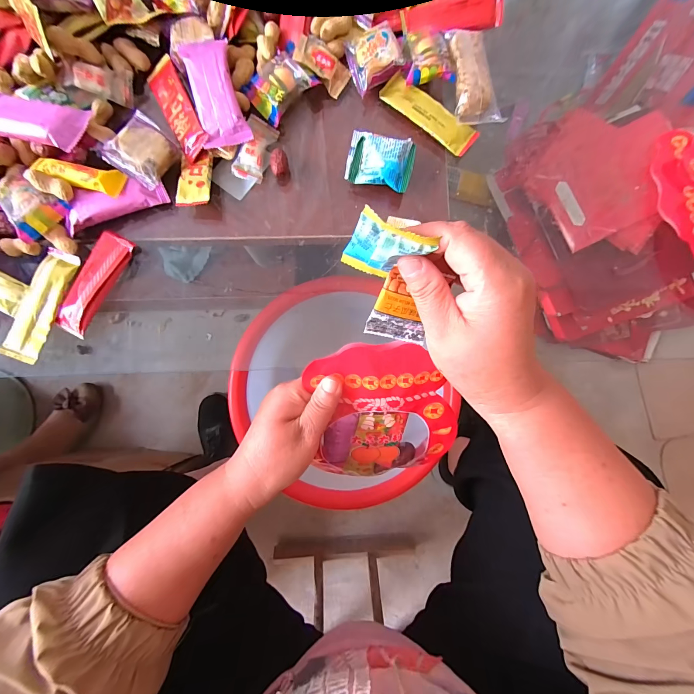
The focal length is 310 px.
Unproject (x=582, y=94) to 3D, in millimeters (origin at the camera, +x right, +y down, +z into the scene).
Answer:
(605, -646, 794)

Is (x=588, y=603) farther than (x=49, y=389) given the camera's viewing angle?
No

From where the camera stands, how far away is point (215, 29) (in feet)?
0.957

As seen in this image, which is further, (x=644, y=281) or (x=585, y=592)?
(x=644, y=281)

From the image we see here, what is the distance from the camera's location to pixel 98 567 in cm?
22.8

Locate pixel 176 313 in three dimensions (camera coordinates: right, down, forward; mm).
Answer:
(-420, -82, 761)

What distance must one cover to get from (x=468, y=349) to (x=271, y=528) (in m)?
0.725

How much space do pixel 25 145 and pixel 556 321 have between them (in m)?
0.905

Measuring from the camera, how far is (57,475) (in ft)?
0.956

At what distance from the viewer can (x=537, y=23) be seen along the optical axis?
694mm

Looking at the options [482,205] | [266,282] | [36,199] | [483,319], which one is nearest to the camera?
[483,319]

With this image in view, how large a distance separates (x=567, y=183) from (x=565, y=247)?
0.408ft

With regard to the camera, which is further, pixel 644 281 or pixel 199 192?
pixel 644 281

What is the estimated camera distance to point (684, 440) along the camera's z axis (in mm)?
754

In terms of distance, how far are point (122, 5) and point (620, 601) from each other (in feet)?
1.965

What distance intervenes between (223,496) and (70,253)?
26.3 cm

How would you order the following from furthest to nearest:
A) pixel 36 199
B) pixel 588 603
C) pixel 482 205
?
pixel 482 205 > pixel 36 199 > pixel 588 603

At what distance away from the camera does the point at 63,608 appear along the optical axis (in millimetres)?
209

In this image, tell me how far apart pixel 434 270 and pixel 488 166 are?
84.4cm

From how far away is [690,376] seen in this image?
74.7cm

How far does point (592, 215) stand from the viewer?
62.5 cm

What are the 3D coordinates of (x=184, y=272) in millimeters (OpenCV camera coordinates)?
(-335, -153, 638)

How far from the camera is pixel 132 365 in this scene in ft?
2.593
